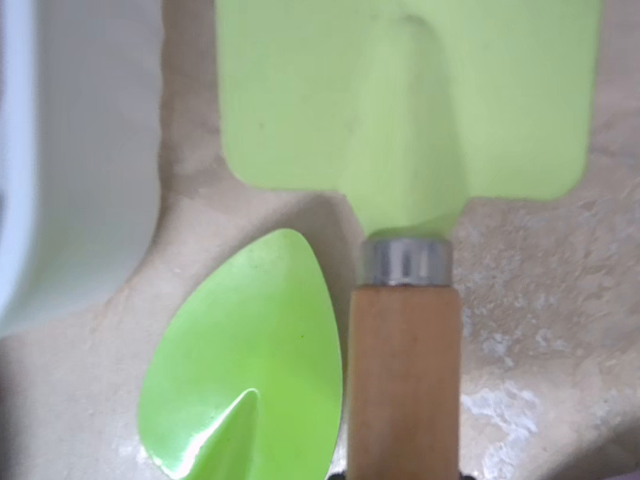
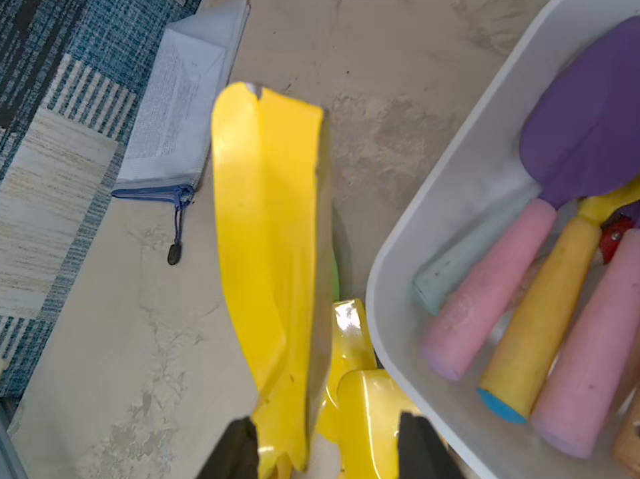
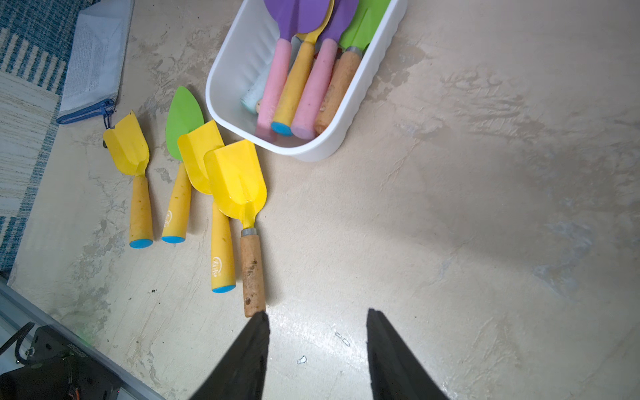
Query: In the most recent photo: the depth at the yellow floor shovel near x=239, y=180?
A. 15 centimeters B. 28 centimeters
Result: B. 28 centimeters
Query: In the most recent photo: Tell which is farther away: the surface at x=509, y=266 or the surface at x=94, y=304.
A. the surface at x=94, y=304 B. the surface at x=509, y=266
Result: A. the surface at x=94, y=304
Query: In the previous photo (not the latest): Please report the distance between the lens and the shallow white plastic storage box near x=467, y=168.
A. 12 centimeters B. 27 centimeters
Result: B. 27 centimeters
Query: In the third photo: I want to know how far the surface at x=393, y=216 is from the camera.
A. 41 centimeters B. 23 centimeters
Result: B. 23 centimeters
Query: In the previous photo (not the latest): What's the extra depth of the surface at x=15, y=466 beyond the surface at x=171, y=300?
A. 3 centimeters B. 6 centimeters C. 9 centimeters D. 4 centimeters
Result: C. 9 centimeters
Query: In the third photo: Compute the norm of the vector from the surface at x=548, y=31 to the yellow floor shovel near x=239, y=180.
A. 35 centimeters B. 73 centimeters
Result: A. 35 centimeters
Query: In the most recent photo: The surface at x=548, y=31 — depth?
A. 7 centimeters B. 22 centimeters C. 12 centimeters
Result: B. 22 centimeters
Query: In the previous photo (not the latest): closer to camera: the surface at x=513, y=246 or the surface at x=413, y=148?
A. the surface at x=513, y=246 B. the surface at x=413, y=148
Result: A. the surface at x=513, y=246
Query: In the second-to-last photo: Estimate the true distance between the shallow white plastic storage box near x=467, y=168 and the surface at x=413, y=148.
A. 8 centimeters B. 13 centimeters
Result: A. 8 centimeters
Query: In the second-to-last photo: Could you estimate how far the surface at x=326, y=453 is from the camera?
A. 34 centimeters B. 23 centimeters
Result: A. 34 centimeters
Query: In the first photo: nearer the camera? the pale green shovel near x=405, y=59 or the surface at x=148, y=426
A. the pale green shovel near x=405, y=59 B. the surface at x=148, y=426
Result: A. the pale green shovel near x=405, y=59
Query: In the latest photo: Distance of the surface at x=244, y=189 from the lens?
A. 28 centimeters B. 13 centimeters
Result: A. 28 centimeters
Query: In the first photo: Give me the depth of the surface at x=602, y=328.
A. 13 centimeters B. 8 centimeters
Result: A. 13 centimeters
